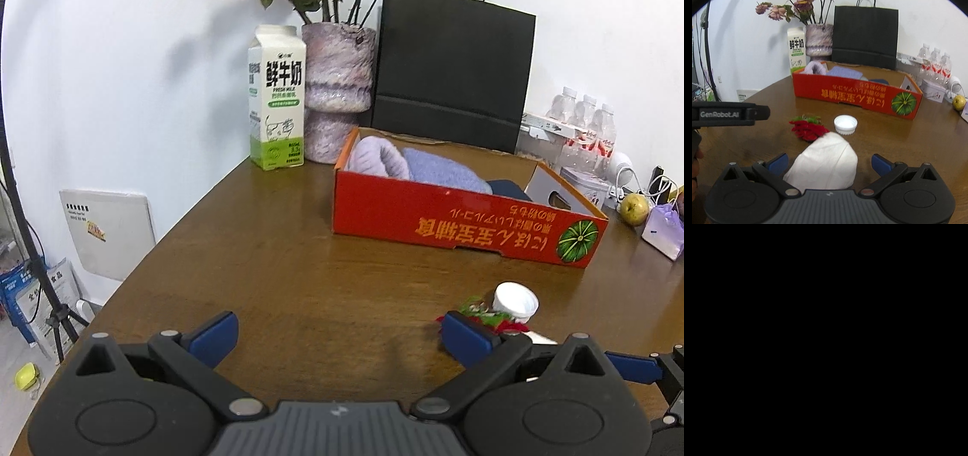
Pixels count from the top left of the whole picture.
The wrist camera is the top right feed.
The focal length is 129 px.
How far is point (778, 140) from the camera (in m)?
0.21
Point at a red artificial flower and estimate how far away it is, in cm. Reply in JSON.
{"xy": [809, 131], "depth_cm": 18.4}
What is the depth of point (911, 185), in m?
0.05
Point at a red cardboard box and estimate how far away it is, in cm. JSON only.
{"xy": [857, 93], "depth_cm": 27.9}
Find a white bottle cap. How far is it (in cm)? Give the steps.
Pixel: (845, 124)
Opposite edges: (834, 124), (857, 124)
Apparent size = 857 - 834 = 23 px
Real size ≈ 4.0 cm
Distance = focal length × real size / apparent size = 129 × 4.0 / 23 = 22.4 cm
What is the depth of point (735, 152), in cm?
17.8
